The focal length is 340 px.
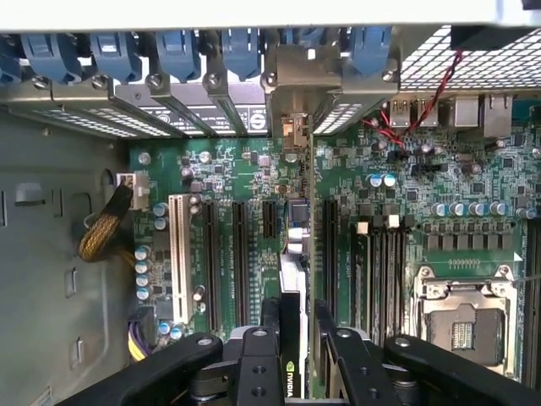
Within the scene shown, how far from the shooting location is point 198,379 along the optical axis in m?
0.10

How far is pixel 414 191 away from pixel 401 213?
1.7 centimetres

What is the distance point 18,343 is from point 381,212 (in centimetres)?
20.7

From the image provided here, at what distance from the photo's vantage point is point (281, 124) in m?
0.18

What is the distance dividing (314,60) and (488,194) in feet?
0.59

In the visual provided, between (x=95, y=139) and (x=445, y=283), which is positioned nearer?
(x=95, y=139)

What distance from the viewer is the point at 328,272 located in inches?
9.04

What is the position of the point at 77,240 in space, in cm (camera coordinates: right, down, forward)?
(-10.4, 1.8, 17.8)

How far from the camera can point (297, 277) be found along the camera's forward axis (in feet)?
0.49

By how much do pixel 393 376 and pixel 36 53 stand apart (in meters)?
0.14

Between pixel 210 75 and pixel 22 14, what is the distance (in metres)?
0.05

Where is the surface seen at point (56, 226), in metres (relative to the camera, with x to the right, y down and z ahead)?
(-0.104, 0.010, 0.161)

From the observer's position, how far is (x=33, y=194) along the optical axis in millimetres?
145

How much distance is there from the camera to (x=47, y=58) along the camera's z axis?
102 millimetres

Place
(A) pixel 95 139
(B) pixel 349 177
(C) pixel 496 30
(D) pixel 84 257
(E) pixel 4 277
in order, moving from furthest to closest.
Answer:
(B) pixel 349 177 > (A) pixel 95 139 > (D) pixel 84 257 > (E) pixel 4 277 > (C) pixel 496 30

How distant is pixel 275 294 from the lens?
0.23 metres

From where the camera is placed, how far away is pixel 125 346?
0.23 meters

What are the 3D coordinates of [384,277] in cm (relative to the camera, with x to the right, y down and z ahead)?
(7.8, 4.9, 23.0)

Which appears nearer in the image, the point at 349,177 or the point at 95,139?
the point at 95,139

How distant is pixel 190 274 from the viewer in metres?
0.23

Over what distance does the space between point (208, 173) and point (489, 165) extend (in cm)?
19.2

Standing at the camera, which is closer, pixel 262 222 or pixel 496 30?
pixel 496 30

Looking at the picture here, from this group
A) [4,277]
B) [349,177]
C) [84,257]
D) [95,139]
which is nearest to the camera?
[4,277]
